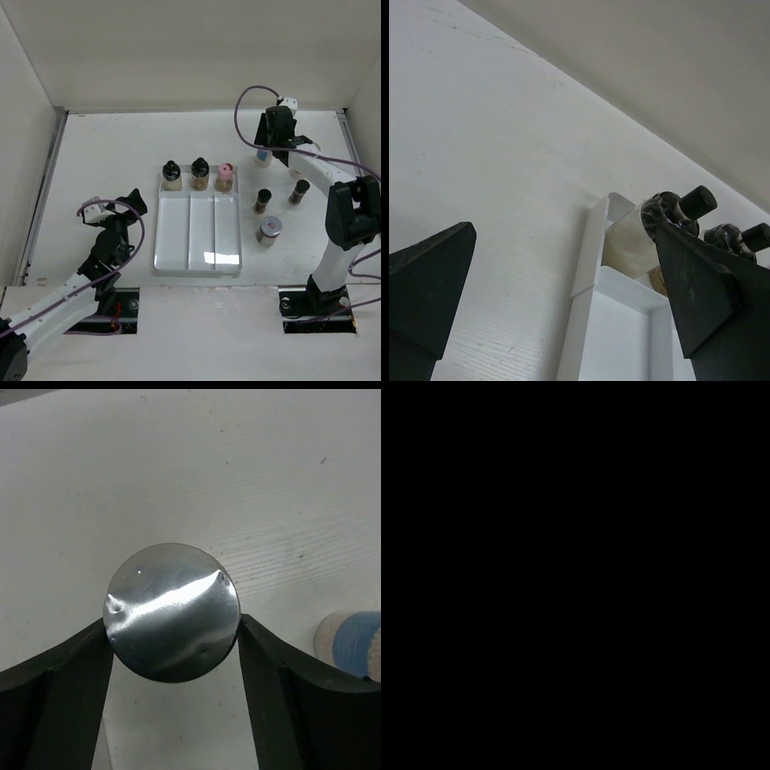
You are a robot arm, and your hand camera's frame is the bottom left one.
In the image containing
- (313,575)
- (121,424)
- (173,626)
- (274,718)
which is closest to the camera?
(274,718)

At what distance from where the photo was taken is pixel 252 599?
0.275 meters

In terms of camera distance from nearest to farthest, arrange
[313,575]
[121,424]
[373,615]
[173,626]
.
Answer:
[173,626] < [373,615] < [313,575] < [121,424]

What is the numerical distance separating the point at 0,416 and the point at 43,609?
0.654 feet

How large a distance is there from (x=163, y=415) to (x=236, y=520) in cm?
12.5

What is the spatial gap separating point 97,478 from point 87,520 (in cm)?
4.2

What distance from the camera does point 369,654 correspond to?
0.176 meters

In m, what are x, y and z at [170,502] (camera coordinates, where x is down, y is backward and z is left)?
(-0.071, -0.288, 0.018)

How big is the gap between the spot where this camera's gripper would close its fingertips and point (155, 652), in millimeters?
28

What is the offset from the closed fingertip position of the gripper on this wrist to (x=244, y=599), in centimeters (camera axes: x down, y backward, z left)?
(-0.3, -12.6, -5.4)

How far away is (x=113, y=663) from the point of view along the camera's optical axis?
0.275 meters

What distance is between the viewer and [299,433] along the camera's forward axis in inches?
11.36

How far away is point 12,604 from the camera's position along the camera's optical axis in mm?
286

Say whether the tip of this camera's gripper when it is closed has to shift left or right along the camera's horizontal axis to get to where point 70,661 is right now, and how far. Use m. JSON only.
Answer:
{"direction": "left", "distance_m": 0.028}

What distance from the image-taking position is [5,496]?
29.8 cm

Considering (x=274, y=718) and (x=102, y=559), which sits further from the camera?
(x=102, y=559)

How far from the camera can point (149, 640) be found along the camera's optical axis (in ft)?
0.404

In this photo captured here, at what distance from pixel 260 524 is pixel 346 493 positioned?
0.082 metres

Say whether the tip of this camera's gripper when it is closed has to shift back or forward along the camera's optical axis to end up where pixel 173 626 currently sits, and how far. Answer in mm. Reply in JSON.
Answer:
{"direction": "back", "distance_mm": 25}

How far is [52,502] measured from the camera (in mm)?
294

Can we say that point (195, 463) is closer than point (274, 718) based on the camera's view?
No

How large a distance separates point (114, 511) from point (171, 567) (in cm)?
18.2

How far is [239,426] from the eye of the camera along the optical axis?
0.292 m

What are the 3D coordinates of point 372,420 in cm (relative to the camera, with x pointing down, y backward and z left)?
(-14.6, -28.6, -16.7)

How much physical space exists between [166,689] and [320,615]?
14.9 centimetres

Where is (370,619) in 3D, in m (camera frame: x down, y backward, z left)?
(0.025, -0.197, -0.114)

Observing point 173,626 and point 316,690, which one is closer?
point 316,690
